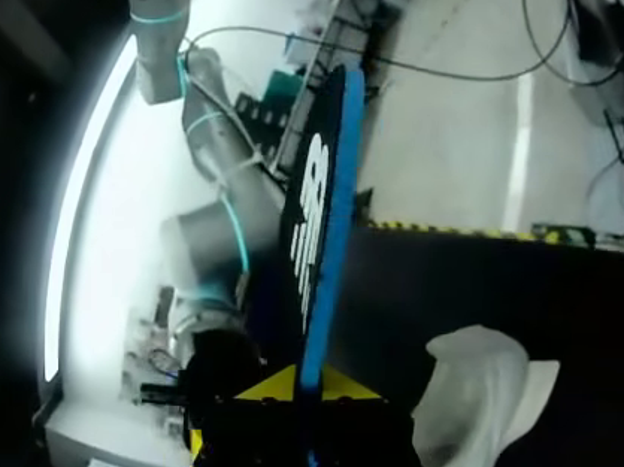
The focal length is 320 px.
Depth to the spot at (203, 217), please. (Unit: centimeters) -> about 36.9 cm
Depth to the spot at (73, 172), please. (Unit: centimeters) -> about 218.4 cm
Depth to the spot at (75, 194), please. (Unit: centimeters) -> about 227.6 cm
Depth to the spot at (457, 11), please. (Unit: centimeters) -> about 180.3 cm
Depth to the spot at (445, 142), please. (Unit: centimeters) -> about 171.3 cm
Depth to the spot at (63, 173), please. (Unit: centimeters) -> about 214.7 cm
